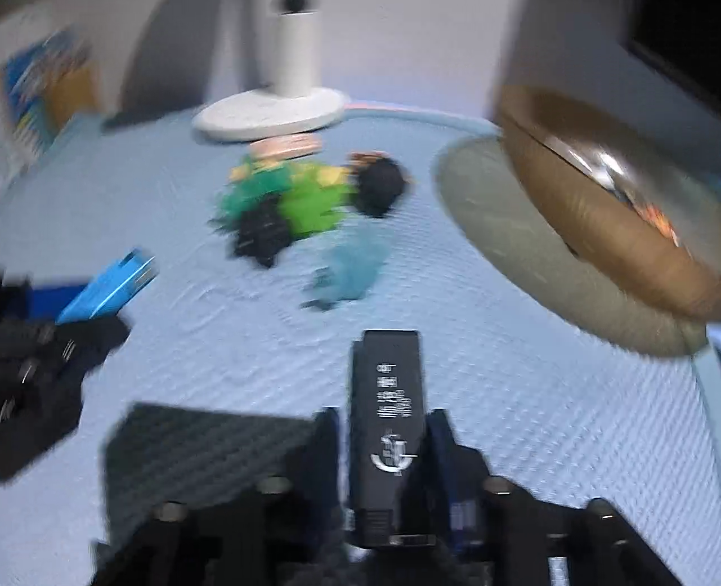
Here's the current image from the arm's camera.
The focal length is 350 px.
Question: The black lighter at column 387, row 433 and the surface at column 541, row 527: which of them is farther from the lens?
Answer: black lighter at column 387, row 433

Question: camera to the surface at column 470, row 555 distance pls
I need it in centimeters. Number only.
Answer: 5.9

Question: Distance from camera to the surface at column 515, row 286: does it exceed 40 cm? Write 1 for yes and 0 for no.
Answer: 0

Question: From the camera, how far is the surface at column 188, row 253 in centimeters? Number only.
Answer: 18.6

